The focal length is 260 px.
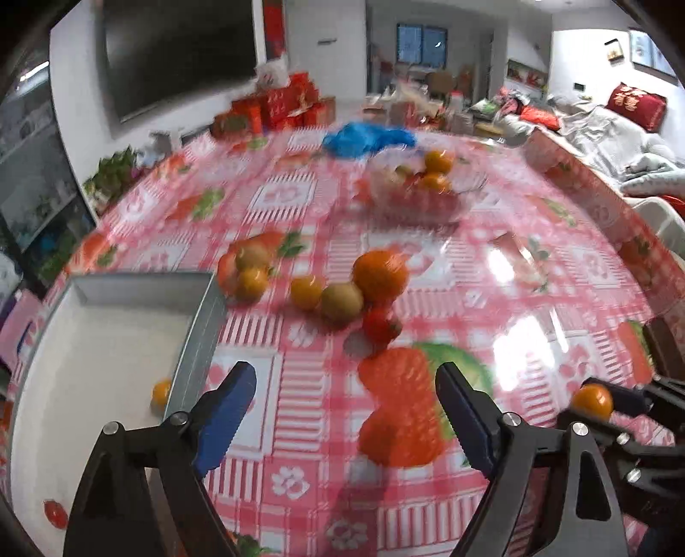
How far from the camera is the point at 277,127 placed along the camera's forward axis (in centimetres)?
184.5

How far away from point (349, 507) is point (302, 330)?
115 mm

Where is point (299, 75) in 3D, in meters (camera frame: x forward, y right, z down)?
(1.962, -0.456, -2.191)

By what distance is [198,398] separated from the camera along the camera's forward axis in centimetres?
13.6

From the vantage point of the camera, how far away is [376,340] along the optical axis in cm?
16.3

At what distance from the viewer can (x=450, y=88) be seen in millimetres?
3550

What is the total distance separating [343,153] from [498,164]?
29.6 centimetres

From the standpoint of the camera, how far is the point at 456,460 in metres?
0.115

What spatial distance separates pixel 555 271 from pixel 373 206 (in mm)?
211

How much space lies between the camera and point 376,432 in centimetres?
13.0

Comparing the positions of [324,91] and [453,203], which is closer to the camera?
[453,203]

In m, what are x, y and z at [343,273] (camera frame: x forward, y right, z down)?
(0.211, -0.001, -0.016)

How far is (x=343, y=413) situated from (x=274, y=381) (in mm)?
46

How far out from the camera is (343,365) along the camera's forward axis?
0.519ft

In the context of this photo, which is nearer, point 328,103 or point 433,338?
point 433,338

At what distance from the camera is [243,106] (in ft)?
5.256

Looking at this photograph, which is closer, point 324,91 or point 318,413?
point 318,413

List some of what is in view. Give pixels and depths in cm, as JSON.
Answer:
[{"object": "grey tray", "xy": [201, 326], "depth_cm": 14.6}, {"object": "round desk", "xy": [557, 274], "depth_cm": 20.5}]
